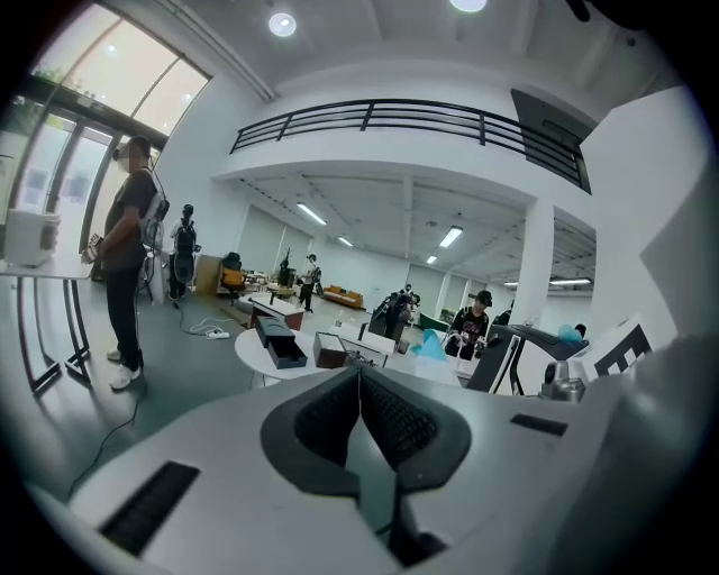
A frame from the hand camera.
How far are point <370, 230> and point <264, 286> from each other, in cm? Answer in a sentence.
Point <370, 230> and point <264, 286> sit about 384.7 cm from each other.
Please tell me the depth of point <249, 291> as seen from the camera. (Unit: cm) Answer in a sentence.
Point <249, 291> has a depth from the camera of 468.9 cm.
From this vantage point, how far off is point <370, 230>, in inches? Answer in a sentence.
Point <370, 230> lies at roughly 197.5 in from the camera.
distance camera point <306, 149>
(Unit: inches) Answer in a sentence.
Measured from the camera, point <306, 149> is 77.3 in away.
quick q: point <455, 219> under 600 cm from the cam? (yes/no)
yes
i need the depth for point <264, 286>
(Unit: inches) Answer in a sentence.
Along the camera's viewing axis, point <264, 286> is 205.3 in out.
